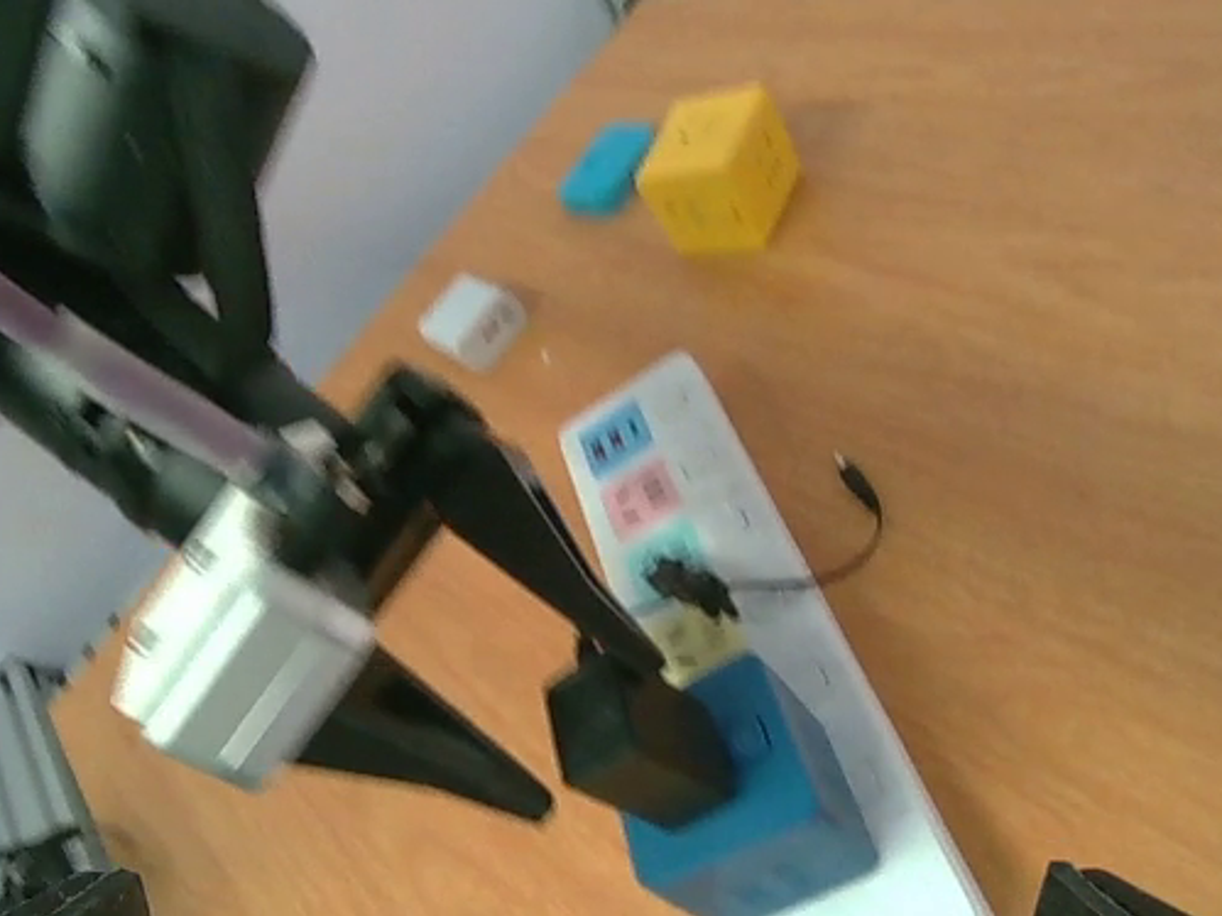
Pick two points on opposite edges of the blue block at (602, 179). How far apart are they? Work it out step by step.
True span: about 7.3 cm
Endpoints: (578, 213), (645, 123)
Span in the image = sqrt((645 - 578)^2 + (213 - 123)^2) = 112 px
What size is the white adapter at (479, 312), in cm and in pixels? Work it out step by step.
True span: about 5.2 cm
Endpoints: (449, 353), (499, 287)
Span in the image = sqrt((499 - 449)^2 + (353 - 287)^2) = 83 px
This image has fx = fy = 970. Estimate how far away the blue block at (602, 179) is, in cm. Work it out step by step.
Distance = focal length * true span / span in the image = 970 * 7.3 / 112 = 63.2 cm
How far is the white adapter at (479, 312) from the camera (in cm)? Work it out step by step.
Distance = focal length * true span / span in the image = 970 * 5.2 / 83 = 60.8 cm
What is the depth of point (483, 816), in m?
0.435
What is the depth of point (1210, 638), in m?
0.313
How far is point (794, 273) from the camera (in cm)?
50.0
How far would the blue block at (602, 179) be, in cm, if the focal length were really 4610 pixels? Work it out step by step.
Distance = focal length * true span / span in the image = 4610 * 7.3 / 112 = 300.5 cm
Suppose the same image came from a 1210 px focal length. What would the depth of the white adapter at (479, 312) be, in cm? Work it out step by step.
Distance = focal length * true span / span in the image = 1210 * 5.2 / 83 = 75.8 cm
